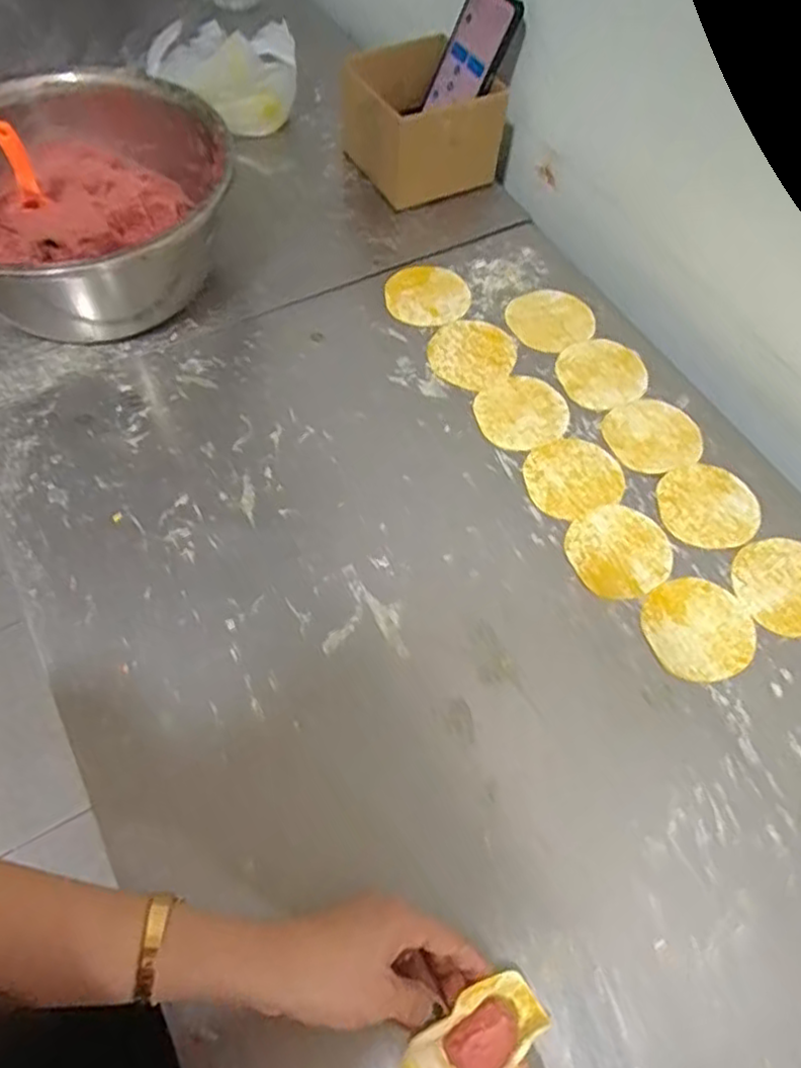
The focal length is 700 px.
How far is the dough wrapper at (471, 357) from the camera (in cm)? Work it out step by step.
Endpoints: (426, 356), (517, 356)
Real size ≈ 8.7 cm
Size in pixels = 517 - 426 = 91 px
Distance from the camera = focal length * real size / size in pixels = 700 * 8.7 / 91 = 66.9 cm
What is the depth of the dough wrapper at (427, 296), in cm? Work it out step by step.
Endpoints: (383, 296), (471, 296)
Real size ≈ 8.8 cm
Size in pixels = 471 - 383 = 88 px
Distance from the camera = focal length * real size / size in pixels = 700 * 8.8 / 88 = 70.0 cm
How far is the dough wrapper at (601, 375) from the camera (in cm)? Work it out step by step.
Endpoints: (555, 374), (648, 374)
Real size ≈ 8.8 cm
Size in pixels = 648 - 555 = 93 px
Distance from the camera = focal length * real size / size in pixels = 700 * 8.8 / 93 = 66.2 cm
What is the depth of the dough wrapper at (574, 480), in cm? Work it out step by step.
Endpoints: (529, 498), (616, 461)
Real size ≈ 8.2 cm
Size in pixels = sqrt((616 - 529)^2 + (498 - 461)^2) = 95 px
Distance from the camera = focal length * real size / size in pixels = 700 * 8.2 / 95 = 60.4 cm
